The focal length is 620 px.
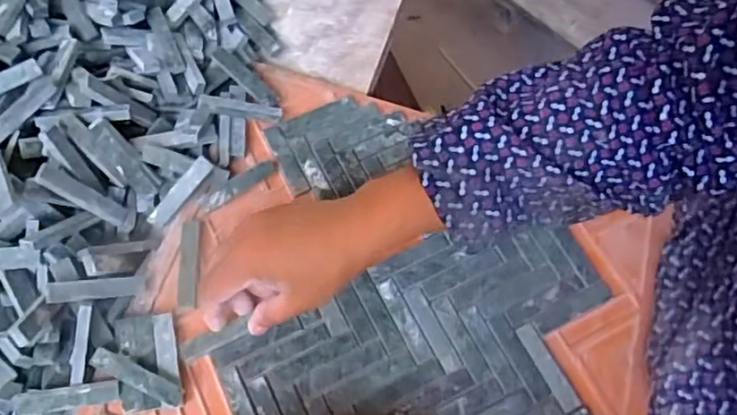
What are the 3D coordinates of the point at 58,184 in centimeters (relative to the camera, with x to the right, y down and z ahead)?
(-20.8, -1.5, 41.7)

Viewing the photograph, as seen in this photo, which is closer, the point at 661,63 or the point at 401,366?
the point at 661,63

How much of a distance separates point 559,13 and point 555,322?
0.718 metres

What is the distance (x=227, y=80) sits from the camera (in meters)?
0.499

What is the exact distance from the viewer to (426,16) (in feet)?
3.773

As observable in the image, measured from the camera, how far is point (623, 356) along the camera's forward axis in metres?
0.441

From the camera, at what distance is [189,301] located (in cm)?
43.7

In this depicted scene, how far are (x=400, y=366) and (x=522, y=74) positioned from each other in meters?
0.212

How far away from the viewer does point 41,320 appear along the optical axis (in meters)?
0.387

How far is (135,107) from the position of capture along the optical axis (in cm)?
47.5

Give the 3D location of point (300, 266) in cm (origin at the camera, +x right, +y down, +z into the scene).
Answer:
(-4.1, 3.5, 37.4)

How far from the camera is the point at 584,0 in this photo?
3.411 ft

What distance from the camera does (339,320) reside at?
1.424 feet

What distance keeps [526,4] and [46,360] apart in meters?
0.896

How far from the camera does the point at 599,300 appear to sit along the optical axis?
0.450 m

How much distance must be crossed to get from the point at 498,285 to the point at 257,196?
0.192 m

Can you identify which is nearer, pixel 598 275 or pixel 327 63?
pixel 598 275

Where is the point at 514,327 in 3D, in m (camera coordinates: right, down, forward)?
(0.104, 0.085, 0.439)

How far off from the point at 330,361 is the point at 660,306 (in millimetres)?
227

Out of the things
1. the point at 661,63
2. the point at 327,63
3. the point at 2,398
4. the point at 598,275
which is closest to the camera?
the point at 661,63

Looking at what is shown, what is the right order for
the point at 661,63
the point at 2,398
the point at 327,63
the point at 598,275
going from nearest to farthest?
the point at 661,63 → the point at 2,398 → the point at 598,275 → the point at 327,63

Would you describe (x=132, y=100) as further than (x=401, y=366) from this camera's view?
Yes

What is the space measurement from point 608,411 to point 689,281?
0.104m
